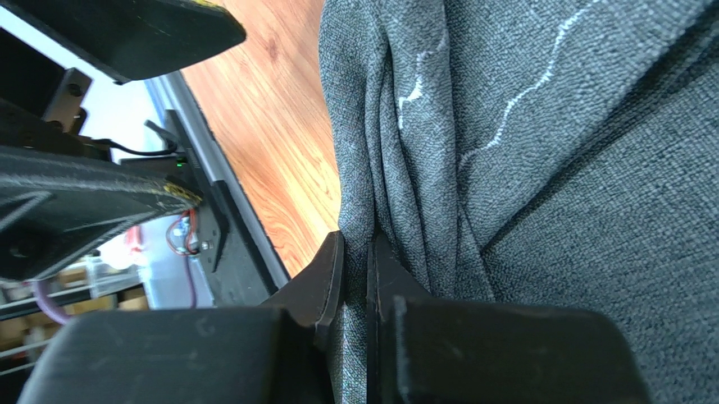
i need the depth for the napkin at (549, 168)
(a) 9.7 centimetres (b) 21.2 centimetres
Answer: a
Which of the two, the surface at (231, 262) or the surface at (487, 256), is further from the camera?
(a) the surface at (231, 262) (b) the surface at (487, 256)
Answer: a
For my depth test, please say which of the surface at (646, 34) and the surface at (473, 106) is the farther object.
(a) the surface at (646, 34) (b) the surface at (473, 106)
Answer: b
